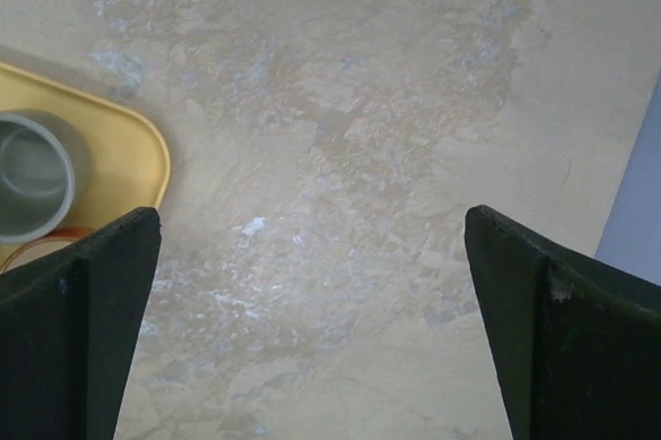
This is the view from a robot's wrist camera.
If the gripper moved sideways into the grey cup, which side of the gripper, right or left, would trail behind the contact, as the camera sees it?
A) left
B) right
B)
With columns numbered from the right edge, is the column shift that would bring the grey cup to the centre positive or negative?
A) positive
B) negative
B)
